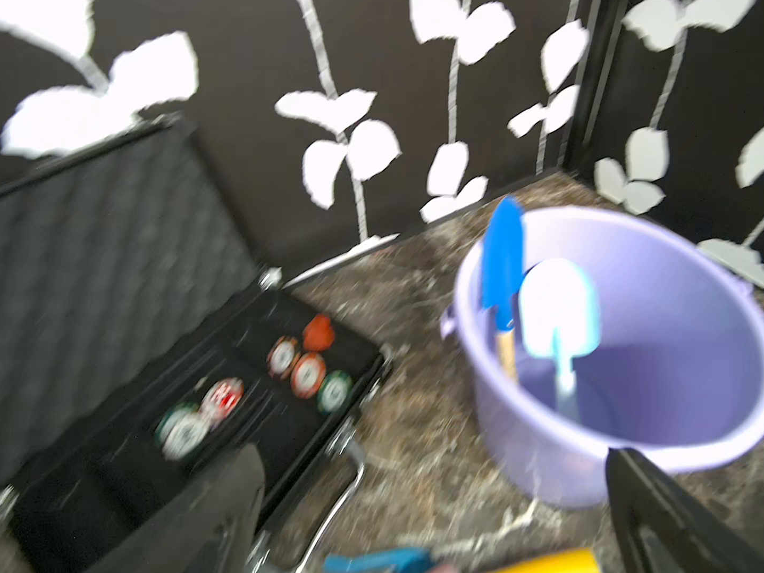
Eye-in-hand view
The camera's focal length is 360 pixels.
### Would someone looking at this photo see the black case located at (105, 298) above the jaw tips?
Yes

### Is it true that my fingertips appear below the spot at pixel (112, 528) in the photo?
No

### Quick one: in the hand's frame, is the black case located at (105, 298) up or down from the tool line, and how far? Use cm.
Down: 9.6 centimetres

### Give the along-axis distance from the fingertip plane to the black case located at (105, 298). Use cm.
About 22.7 centimetres

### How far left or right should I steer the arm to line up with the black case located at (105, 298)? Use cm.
Left: 31.1 centimetres

